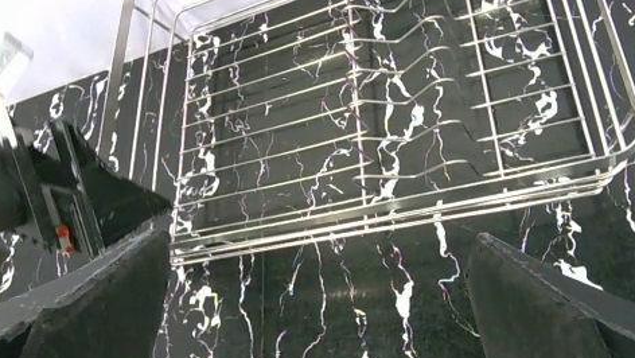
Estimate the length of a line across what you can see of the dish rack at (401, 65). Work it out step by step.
Real size ~ 46.1 cm
Edges: (164, 86), (605, 9)
Size in pixels = sqrt((605 - 164)**2 + (86 - 9)**2) = 448 px
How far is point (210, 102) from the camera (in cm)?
58.0
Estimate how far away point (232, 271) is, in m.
0.486
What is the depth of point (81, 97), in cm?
68.3
